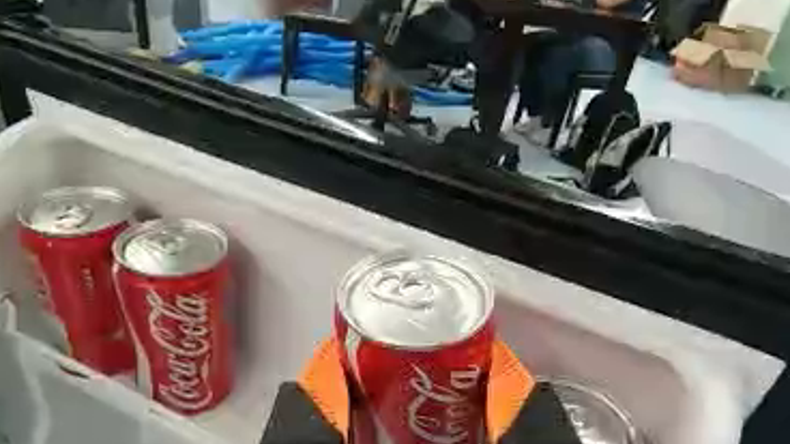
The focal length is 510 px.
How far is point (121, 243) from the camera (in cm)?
24.9
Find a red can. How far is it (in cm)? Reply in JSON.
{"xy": [172, 275], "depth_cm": 24.2}
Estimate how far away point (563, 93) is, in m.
2.787
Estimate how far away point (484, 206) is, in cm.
21.3
